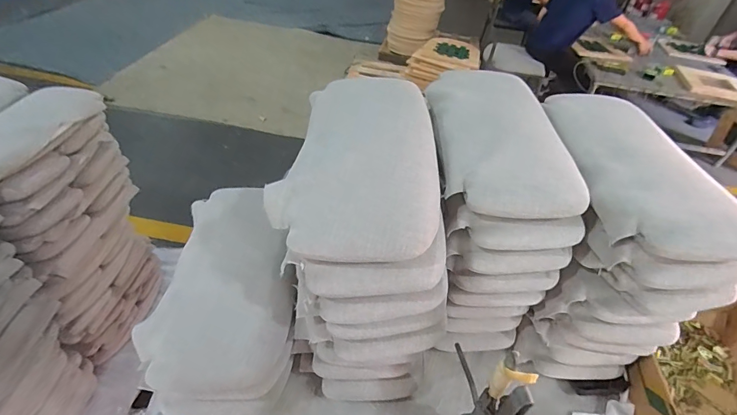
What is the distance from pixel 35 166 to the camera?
0.969m

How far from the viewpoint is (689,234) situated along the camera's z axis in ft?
1.722

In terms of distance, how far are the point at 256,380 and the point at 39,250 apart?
82.3cm

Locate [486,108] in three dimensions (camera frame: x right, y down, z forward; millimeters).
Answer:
(228, -191, 744)

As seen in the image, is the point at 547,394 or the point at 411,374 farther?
the point at 547,394

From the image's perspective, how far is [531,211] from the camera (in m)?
0.560

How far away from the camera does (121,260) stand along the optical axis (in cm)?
135.6

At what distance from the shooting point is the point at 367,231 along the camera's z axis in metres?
0.482

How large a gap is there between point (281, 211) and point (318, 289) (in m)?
0.115

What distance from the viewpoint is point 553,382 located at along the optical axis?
2.602 ft

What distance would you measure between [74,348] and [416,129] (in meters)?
1.360

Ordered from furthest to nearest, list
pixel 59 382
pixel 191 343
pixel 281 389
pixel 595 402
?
pixel 59 382
pixel 595 402
pixel 281 389
pixel 191 343

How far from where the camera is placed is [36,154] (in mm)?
964

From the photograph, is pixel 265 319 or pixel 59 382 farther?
pixel 59 382

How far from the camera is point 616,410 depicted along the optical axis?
0.735 meters

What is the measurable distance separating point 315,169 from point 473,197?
236mm

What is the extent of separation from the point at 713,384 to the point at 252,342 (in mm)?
955

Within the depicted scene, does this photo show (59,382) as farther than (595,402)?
Yes

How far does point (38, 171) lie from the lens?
978mm

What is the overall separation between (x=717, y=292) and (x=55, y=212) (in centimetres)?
144.8

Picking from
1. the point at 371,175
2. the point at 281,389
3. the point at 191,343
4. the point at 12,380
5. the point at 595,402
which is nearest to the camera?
the point at 371,175

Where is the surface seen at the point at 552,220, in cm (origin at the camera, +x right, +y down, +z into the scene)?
(28.1, 1.9, 58.8)

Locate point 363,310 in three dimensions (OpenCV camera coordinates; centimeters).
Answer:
(-0.6, 14.0, 52.8)
